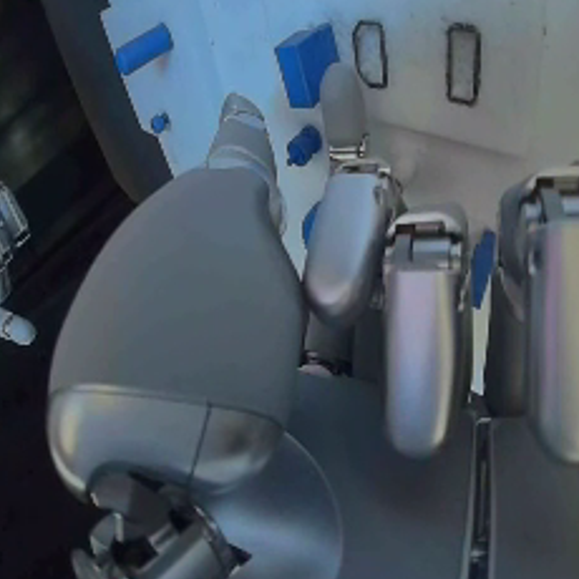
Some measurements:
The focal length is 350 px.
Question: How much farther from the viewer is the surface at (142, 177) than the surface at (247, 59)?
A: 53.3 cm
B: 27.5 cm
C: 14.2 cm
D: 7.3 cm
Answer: B

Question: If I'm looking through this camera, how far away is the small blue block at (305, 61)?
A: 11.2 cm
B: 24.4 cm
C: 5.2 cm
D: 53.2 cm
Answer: A

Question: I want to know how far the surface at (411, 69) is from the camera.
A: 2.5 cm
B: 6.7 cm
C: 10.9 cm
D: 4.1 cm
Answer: C

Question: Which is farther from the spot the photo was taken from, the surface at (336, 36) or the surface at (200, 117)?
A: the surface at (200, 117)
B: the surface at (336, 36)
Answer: A

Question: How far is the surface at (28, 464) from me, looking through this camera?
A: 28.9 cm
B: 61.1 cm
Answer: B

